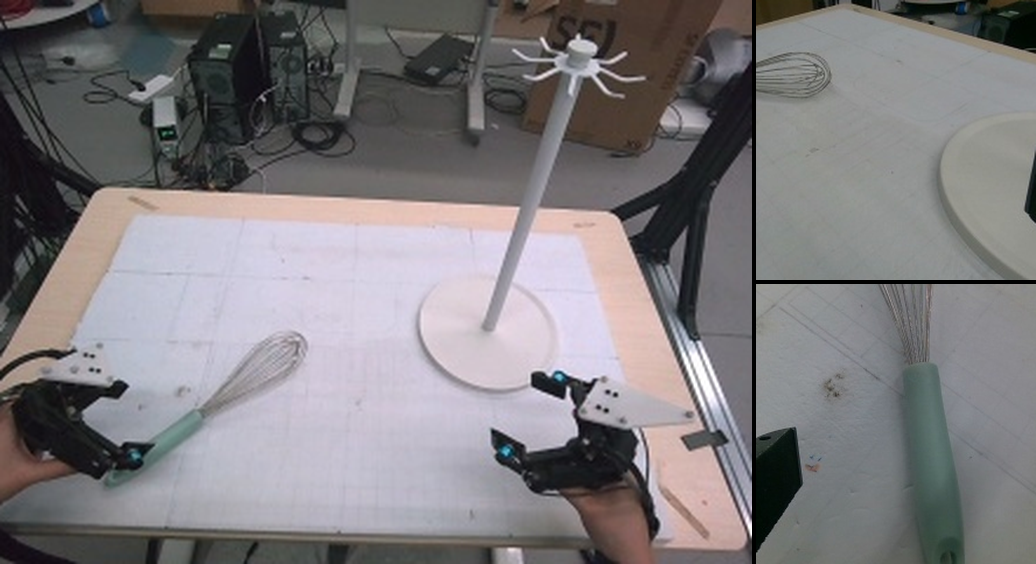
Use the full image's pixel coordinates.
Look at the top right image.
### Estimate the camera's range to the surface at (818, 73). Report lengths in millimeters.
430mm or so.

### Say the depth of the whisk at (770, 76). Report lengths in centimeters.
About 42.2cm from the camera.

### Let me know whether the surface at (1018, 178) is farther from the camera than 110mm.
yes

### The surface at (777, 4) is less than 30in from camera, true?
no

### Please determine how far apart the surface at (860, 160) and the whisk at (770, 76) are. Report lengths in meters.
Around 0.235m, point to point.

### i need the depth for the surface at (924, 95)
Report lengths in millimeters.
It's about 382mm away.

